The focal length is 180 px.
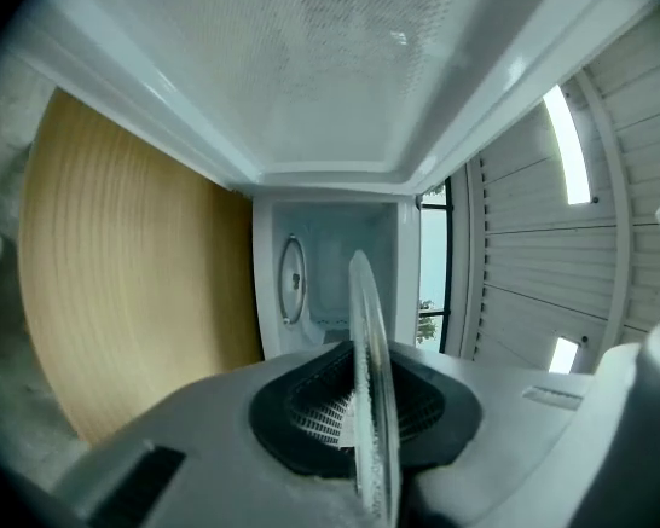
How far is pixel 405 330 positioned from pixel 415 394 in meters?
0.202

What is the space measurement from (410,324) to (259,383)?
0.784 ft

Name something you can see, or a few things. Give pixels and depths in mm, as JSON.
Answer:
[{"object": "plate", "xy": [370, 347], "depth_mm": 98}]

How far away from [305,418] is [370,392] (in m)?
0.041

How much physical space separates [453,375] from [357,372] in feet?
0.177

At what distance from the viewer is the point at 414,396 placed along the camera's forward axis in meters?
0.069

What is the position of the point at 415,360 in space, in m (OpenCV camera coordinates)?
(0.040, 0.048, 0.078)

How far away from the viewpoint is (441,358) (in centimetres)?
7.5

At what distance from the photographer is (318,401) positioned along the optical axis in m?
0.075

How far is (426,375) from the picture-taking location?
65mm

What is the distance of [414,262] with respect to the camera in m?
0.239

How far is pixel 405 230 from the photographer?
0.770 ft

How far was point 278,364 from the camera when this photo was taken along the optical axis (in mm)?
83

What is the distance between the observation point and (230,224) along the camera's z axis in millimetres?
233

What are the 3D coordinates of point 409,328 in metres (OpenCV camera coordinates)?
(0.117, 0.098, 0.250)
